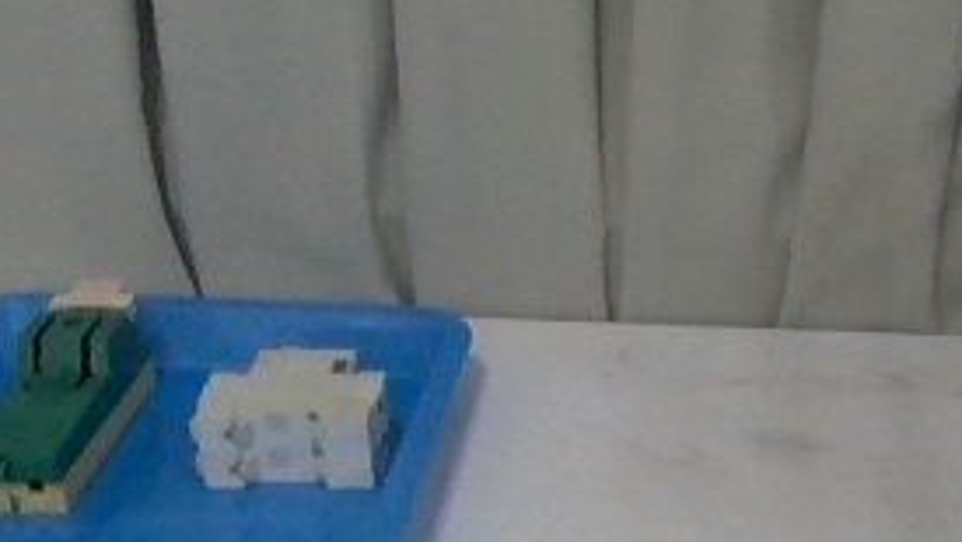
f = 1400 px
With columns numbered from the left edge, is the column shift that would bring the green-and-cream block @ 50,410 to the centre negative or positive? Answer: positive
Which half, bottom or top, does the green-and-cream block @ 50,410 occupy after the frame is given a three-quarter turn anticlockwise? Answer: top
